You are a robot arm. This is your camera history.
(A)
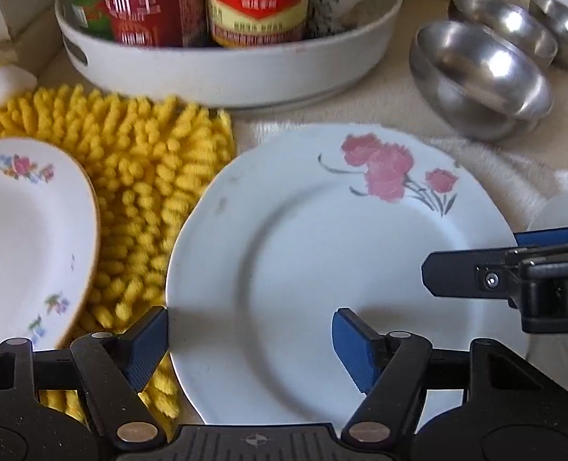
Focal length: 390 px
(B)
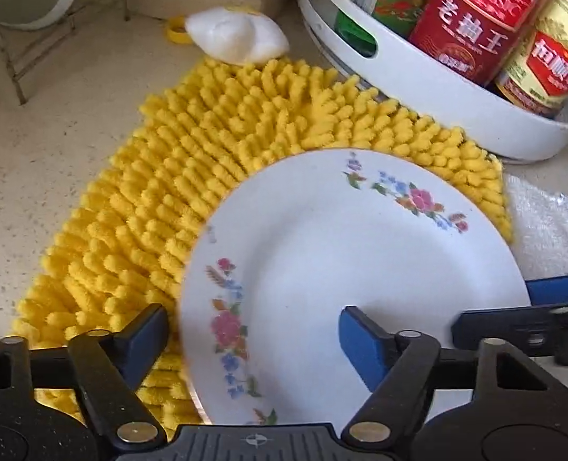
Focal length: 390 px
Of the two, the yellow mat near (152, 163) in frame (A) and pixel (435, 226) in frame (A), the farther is the yellow mat near (152, 163) in frame (A).
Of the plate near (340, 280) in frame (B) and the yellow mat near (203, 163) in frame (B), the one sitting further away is the yellow mat.
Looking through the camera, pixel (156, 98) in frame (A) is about 23.5 centimeters away.
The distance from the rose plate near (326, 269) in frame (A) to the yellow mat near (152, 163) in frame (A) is 11.8 centimeters.
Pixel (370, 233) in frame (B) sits 17.8 centimeters from the camera.
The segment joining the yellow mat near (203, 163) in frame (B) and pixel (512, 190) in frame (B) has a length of 21.2 centimeters.
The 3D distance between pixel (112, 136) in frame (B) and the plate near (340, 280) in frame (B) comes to 15.1 centimeters.
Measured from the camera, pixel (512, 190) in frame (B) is 24.7 centimeters away.
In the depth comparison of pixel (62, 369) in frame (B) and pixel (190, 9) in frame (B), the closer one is pixel (62, 369) in frame (B).
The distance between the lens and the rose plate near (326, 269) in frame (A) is 16.8 centimeters.
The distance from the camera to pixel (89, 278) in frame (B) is 14.7 centimeters.
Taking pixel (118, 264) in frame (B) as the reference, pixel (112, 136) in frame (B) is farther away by 5.6 centimeters.
